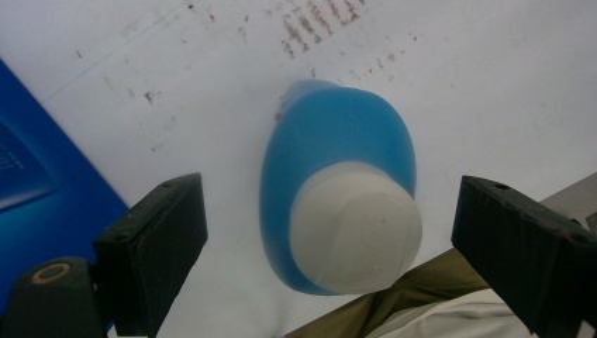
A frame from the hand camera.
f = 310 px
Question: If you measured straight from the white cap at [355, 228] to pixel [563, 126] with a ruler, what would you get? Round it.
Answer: 31cm

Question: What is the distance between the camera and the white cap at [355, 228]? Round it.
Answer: 7cm

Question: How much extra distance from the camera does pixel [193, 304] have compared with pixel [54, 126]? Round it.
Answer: 6cm

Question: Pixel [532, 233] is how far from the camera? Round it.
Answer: 7cm

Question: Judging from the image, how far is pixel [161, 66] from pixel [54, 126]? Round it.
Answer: 9cm

